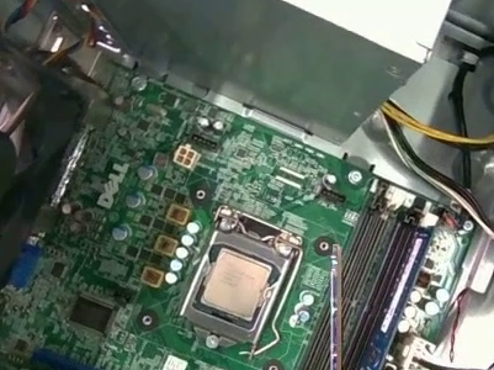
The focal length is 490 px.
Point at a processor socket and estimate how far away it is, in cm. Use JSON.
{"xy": [251, 258], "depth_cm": 27.2}
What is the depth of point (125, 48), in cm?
26.7
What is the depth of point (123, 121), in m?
0.27
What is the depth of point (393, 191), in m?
0.28
